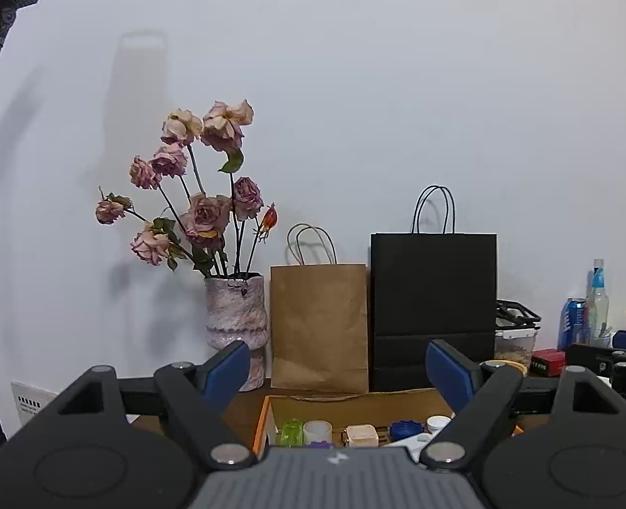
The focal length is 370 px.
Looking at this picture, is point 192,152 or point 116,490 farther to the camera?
point 192,152

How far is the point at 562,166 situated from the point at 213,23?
38.68 inches

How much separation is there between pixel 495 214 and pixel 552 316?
0.307m

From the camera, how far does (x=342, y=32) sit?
2.600 ft

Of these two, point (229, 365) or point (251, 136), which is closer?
point (229, 365)

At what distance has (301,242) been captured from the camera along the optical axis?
818 millimetres

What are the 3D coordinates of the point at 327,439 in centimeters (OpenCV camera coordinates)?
(1.8, 28.0, 50.8)

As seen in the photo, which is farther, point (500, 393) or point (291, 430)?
point (291, 430)

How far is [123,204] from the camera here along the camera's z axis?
0.695m

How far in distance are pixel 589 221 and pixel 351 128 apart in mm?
661

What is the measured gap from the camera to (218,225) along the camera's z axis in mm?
633

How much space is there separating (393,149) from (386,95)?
0.135 m

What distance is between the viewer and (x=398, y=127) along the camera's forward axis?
79.1cm

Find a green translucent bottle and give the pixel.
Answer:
(291, 431)

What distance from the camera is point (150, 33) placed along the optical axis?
0.833 metres

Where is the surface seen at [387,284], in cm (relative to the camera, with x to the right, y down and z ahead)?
(14.4, 5.9, 70.3)

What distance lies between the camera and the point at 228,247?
0.789 metres

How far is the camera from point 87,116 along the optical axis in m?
0.856

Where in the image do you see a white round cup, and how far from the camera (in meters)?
(318, 430), 0.521 meters
